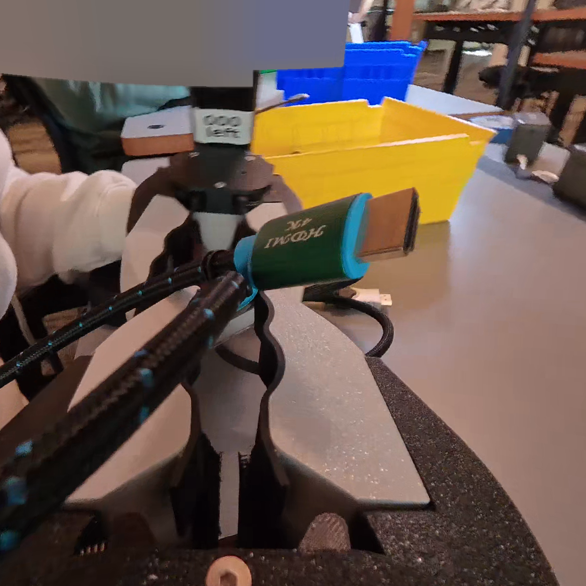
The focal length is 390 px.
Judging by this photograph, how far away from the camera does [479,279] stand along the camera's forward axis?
0.403 meters

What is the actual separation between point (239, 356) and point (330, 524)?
0.226 metres

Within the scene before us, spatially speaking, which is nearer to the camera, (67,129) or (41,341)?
(41,341)

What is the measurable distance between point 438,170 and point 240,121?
268mm

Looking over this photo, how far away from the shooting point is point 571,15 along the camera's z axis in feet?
6.797

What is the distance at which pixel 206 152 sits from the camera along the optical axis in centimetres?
27.4

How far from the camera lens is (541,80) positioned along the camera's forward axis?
88.79 inches

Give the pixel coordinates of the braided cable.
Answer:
(40, 350)

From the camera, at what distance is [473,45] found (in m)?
4.344

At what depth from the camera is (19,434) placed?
2.55 inches

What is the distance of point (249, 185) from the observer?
0.251m

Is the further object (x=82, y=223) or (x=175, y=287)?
(x=82, y=223)

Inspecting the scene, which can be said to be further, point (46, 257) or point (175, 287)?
point (46, 257)

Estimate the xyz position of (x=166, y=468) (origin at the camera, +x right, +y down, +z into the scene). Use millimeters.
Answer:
(-23, 31, 64)

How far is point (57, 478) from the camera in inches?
2.15

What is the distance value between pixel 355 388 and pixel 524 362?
0.273 meters

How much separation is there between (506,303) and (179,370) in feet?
1.214

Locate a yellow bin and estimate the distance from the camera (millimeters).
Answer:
(373, 154), 407 millimeters

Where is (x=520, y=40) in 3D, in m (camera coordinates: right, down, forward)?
(0.458, -0.522, 0.927)
